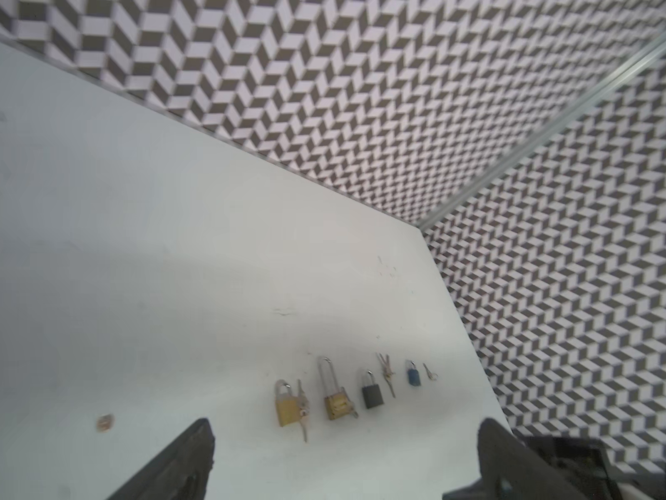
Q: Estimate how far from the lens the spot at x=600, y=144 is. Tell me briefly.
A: The spot at x=600, y=144 is at a depth of 67.5 centimetres.
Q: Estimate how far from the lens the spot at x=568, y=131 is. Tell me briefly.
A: The spot at x=568, y=131 is at a depth of 72.5 centimetres.
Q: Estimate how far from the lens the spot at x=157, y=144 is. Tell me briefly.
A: The spot at x=157, y=144 is at a depth of 38.9 centimetres.
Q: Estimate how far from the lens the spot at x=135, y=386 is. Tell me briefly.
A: The spot at x=135, y=386 is at a depth of 23.2 centimetres.
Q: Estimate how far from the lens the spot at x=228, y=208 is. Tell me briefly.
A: The spot at x=228, y=208 is at a depth of 41.2 centimetres.
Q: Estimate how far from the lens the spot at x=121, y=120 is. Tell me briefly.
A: The spot at x=121, y=120 is at a depth of 37.1 centimetres.
